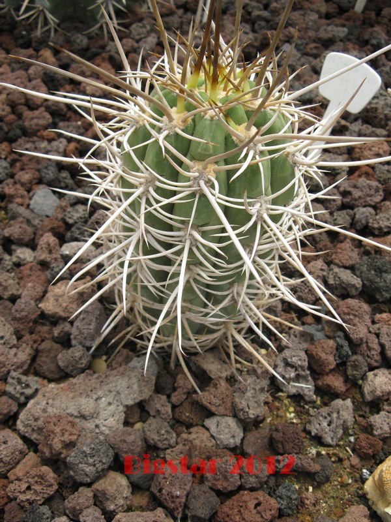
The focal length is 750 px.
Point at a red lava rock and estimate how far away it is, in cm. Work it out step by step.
Location: (65, 299)
Edges: (42, 310), (93, 286)
Apparent size = √((93 - 42)² + (310 - 286)²) = 56 px
Actual size ≈ 3.6 cm
Distance = focal length · actual size / apparent size = 750 · 3.6 / 56 = 48.2 cm
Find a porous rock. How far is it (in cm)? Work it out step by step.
Location: (88, 400)
Edges: (17, 421), (153, 382)
Apparent size = √((153 - 17)² + (421 - 382)²) = 141 px
Actual size ≈ 8.1 cm
Distance = focal length · actual size / apparent size = 750 · 8.1 / 141 = 43.1 cm
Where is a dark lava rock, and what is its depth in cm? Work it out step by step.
Location: (89, 459)
Edges: (73, 479), (103, 440)
Apparent size = √((103 - 73)² + (479 - 440)²) = 49 px
Actual size ≈ 2.6 cm
Distance = focal length · actual size / apparent size = 750 · 2.6 / 49 = 39.8 cm
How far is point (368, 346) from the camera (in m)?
0.47
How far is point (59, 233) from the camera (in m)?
0.53
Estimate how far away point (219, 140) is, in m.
0.36
